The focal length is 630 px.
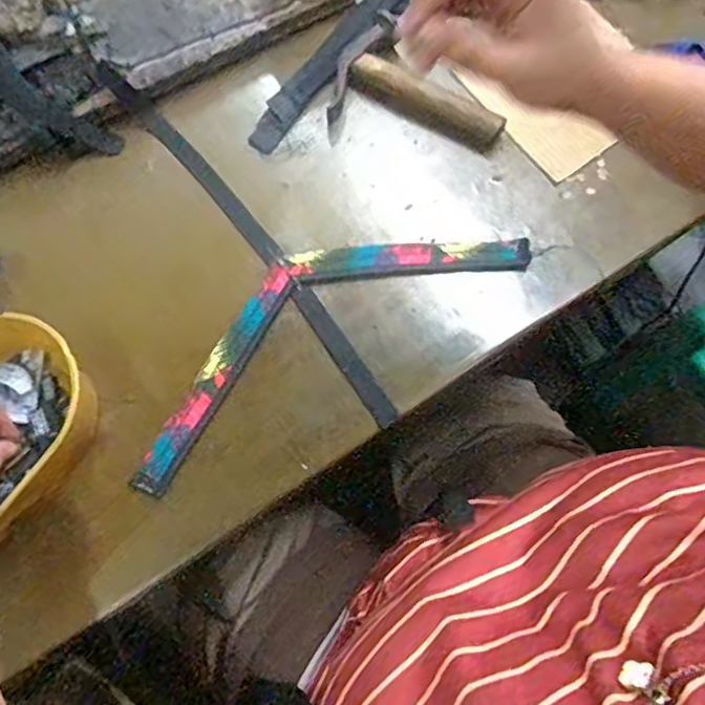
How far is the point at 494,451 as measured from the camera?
0.659 metres

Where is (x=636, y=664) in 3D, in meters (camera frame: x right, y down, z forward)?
(0.103, 0.113, 0.229)

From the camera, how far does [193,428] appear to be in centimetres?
48.7

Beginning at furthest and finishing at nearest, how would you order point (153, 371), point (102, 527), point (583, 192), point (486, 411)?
point (486, 411) → point (583, 192) → point (153, 371) → point (102, 527)

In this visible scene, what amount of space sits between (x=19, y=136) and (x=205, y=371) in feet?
0.888

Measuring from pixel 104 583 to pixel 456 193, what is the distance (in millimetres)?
422

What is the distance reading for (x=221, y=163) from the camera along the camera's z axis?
1.871 ft

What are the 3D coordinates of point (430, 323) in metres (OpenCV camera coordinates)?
(0.065, -0.024, 0.523)

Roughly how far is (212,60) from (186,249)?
0.616ft

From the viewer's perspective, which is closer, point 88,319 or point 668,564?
point 668,564

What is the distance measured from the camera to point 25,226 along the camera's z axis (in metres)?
0.542

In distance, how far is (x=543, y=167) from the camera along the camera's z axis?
58.6cm

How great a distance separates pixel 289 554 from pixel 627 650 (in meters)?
0.441

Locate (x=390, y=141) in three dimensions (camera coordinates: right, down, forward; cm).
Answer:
(3.5, -19.4, 58.0)

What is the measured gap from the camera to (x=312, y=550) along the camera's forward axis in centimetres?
64.0

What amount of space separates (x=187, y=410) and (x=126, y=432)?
0.049m

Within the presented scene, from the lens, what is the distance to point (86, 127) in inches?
22.05

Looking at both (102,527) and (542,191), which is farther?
(542,191)

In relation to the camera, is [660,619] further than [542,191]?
No

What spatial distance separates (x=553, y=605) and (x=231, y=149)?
0.469 m

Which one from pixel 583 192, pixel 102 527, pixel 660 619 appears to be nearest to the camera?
pixel 660 619

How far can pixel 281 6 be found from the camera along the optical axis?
1.983ft

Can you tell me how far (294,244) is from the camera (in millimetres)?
542
